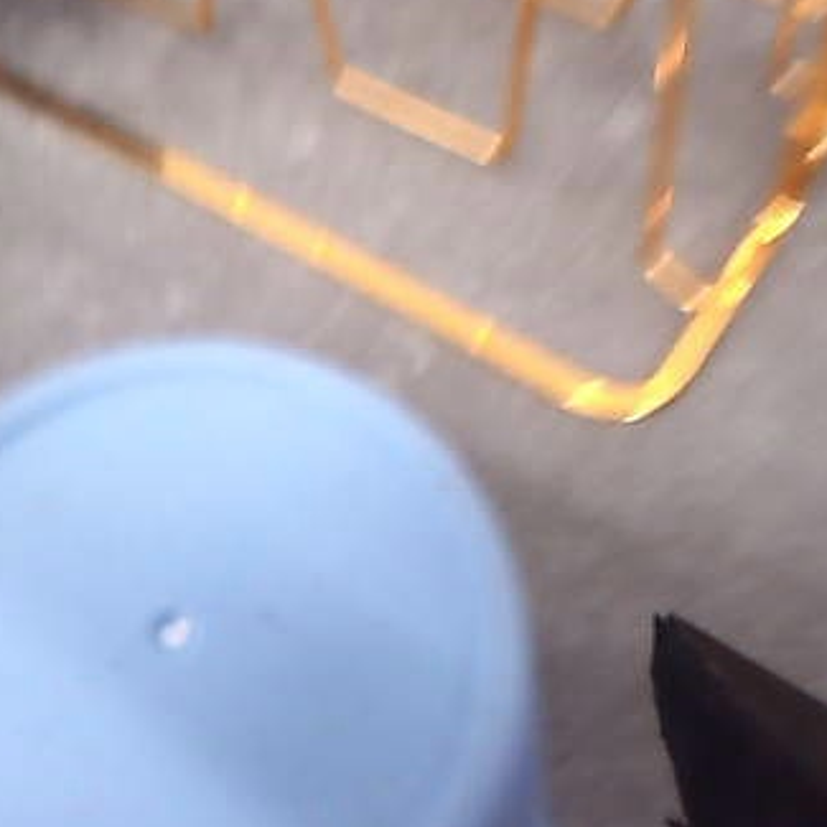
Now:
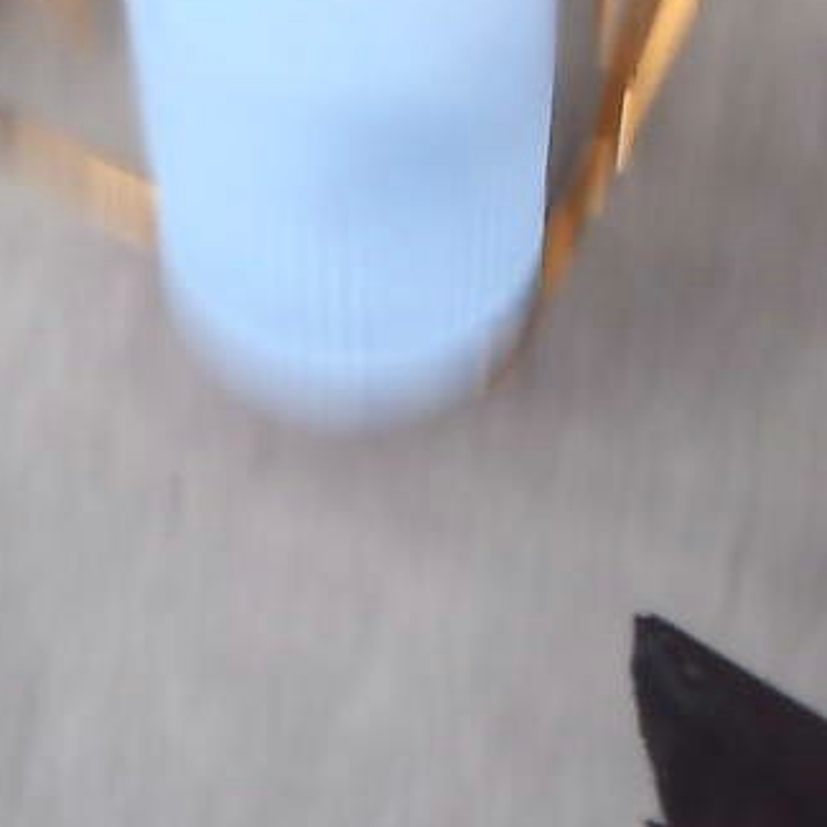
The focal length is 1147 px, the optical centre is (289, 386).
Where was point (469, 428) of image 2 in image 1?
[606, 477]
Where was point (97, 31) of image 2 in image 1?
[211, 37]
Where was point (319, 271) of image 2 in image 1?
moved
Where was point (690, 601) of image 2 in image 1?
out of view
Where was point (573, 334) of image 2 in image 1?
[746, 385]
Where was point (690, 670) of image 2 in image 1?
on the gripper
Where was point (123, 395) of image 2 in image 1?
hidden
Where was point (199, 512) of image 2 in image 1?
hidden
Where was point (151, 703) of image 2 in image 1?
hidden
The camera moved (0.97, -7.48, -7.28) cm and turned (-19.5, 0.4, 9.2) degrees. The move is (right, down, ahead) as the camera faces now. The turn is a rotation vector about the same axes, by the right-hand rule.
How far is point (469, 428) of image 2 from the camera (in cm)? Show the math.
Same point in image 1: (606, 477)
Lens distortion: small
Corrected for the turn = (606, 477) rotated by (19.5, -0.4, -9.2) degrees = (588, 27)
Shift in y = 27 - 428 = -401 px
Pixels from centre = 27 - 386 = -359 px
Depth = (focal length × move down - pixels from centre × move ahead) / shift = (1147 × (-7.48) - (-359) × (-7.28)) / (-401) = (-8579.56 - 2613.52) / (-401) = -11193.08 / (-401) = 27.9 cm
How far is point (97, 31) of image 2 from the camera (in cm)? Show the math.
Same point in image 1: (211, 37)
Lens distortion: small
Corrected for the turn = (211, 37) rotated by (19.5, -0.4, -9.2) degrees = (87, -436)
Shift in y = -436 - 31 = -467 px
Pixels from centre = -436 - 386 = -822 px
Depth = (focal length × move down - pixels from centre × move ahead) / shift = (1147 × (-7.48) - (-822) × (-7.28)) / (-467) = (-8579.56 - 5984.16) / (-467) = -14563.72 / (-467) = 31.2 cm
